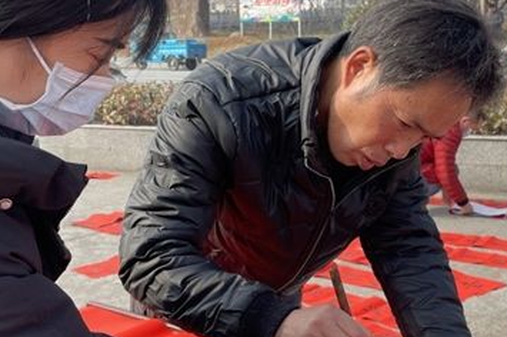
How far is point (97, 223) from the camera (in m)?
5.602
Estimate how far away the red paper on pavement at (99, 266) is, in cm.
458.6
